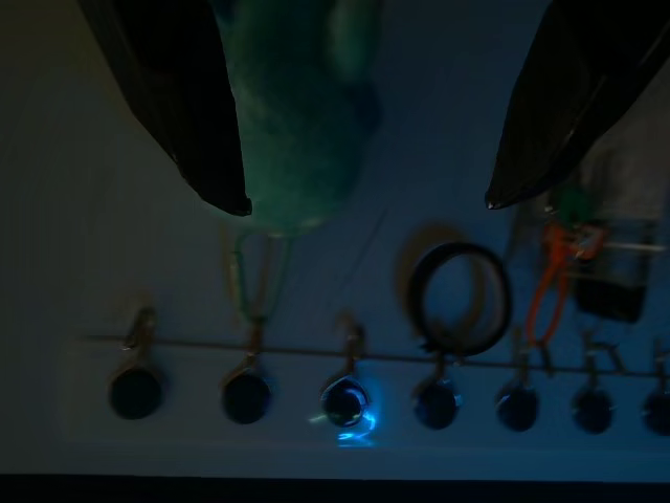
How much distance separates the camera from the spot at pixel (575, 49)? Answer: It's roughly 0.073 metres from the lens.
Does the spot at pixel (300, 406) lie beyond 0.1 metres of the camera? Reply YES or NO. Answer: YES.
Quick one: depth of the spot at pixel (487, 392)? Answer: Its depth is about 0.213 metres.
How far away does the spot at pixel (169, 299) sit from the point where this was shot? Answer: I'd say 0.180 metres.
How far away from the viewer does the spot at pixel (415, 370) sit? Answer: I'd say 0.204 metres.
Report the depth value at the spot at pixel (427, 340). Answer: The spot at pixel (427, 340) sits about 0.196 metres away.
